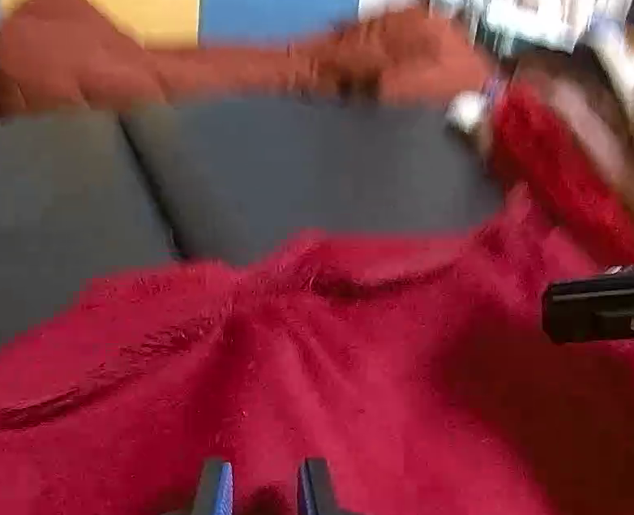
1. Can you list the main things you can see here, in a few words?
Red fuzzy cloth, rust-brown fabric, dark padded-looking surface, black object, gripper tips
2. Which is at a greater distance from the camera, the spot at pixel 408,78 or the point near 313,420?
spot at pixel 408,78
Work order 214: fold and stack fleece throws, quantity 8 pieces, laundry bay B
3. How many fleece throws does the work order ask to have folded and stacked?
8 pieces
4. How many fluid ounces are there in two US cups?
There are 16 US fluid ounces in two US cups.
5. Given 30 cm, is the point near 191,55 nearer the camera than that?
No
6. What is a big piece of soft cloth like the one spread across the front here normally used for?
Soft cloth like that is normally worn or draped over something for warmth and comfort.
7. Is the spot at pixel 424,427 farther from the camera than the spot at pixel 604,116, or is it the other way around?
spot at pixel 604,116
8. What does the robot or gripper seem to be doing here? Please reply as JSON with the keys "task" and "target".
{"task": "possibly handling or arranging fabric", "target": "red fuzzy cloth"}
